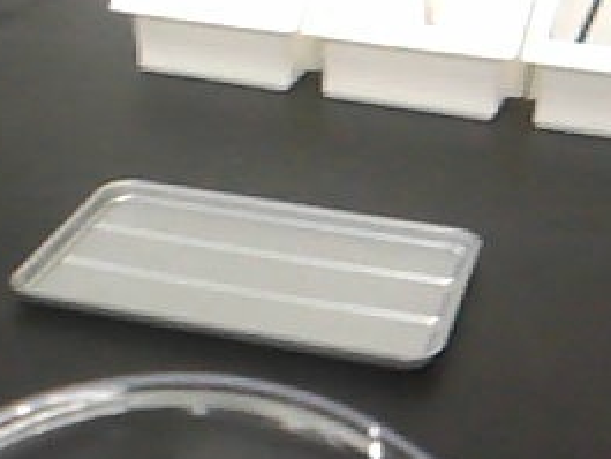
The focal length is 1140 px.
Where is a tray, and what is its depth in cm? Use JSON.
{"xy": [349, 284], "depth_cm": 61.7}
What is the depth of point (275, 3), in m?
0.874
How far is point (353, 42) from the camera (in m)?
0.821
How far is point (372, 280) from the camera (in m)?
0.621
